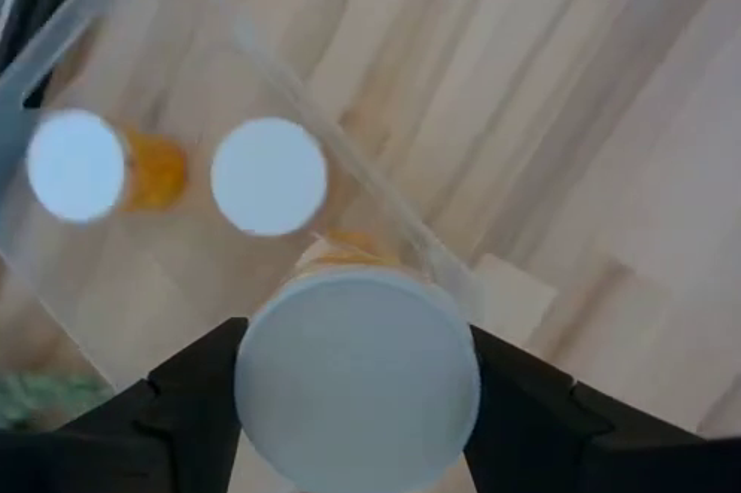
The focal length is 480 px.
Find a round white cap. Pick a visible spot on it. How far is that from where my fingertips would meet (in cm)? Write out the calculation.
Where the fingertips would meet: at (350, 348), depth ≈ 11.0 cm
Round white cap: at (357, 364), depth ≈ 8.1 cm
Forward = object depth - fingertip depth = 8.1 - 11.0 = -2.9 cm
Right of the fingertips ≈ -0.2 cm
Down from the fingertips ≈ -0.2 cm
Distance = √(forward² + right² + down²) = √((-2.9)² + (-0.2)² + (-0.2)²) = 2.9 cm
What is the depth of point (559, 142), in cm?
23.0
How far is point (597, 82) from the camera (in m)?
0.224
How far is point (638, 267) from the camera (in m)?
0.233
